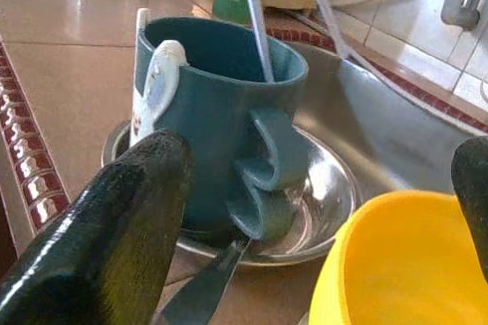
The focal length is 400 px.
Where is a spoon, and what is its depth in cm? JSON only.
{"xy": [179, 324], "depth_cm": 12.2}
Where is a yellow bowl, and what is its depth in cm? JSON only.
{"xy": [403, 302], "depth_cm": 16.3}
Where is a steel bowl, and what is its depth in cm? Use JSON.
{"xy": [326, 199], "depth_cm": 24.2}
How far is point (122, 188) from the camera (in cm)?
6.7
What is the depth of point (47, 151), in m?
0.232
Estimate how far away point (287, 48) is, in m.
0.220
